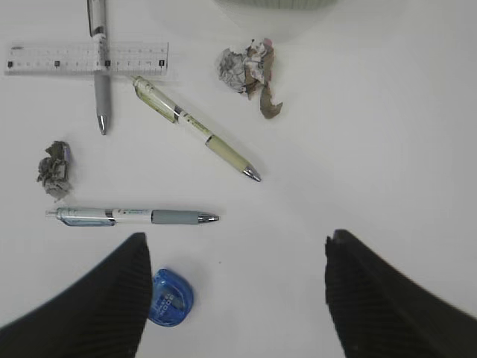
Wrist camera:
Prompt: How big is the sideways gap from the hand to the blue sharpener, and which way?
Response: left by 0.050 metres

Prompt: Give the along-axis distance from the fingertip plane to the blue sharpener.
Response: 0.122 metres

